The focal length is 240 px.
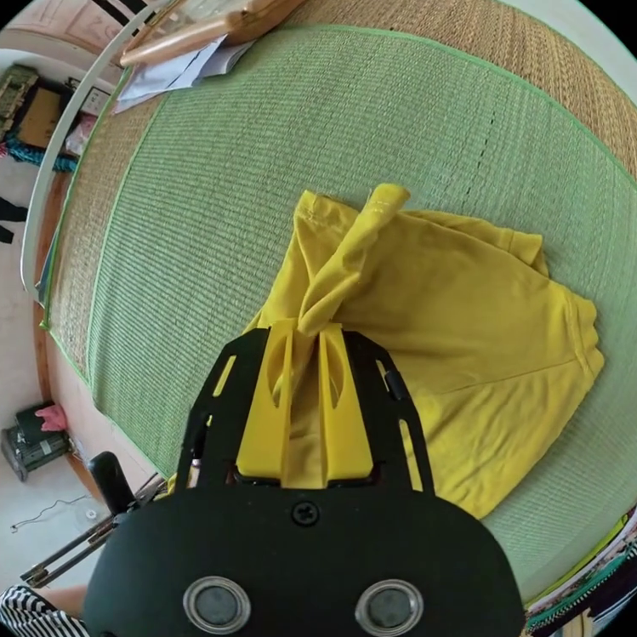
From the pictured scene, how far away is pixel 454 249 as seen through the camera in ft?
0.581

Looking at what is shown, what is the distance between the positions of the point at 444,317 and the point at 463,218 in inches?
3.52

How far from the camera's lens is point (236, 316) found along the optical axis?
25.7 centimetres

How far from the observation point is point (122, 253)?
1.012 ft

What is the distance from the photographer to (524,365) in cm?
16.5

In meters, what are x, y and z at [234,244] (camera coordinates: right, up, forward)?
(-0.093, 0.083, 0.251)

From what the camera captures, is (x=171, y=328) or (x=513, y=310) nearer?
(x=513, y=310)

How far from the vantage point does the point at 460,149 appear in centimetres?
17.7

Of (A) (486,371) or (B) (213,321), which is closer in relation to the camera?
(A) (486,371)

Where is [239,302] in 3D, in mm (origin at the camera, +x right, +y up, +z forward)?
(-87, 18, 255)

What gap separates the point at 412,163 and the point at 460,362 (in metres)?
0.185

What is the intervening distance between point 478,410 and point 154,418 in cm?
44.1

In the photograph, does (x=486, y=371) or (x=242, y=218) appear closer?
(x=486, y=371)

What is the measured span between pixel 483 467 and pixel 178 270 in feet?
1.367

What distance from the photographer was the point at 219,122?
0.240 meters

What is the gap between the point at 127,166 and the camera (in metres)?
0.295

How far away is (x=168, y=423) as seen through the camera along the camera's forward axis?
12.09 inches

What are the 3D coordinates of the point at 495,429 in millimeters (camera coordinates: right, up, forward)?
(166, -99, 174)

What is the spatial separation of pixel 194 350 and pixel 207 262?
0.112m

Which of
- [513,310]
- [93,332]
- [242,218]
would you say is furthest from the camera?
[93,332]

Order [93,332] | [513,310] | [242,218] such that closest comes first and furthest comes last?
[513,310] < [242,218] < [93,332]

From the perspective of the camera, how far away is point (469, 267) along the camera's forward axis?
175mm

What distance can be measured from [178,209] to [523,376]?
43.0 centimetres
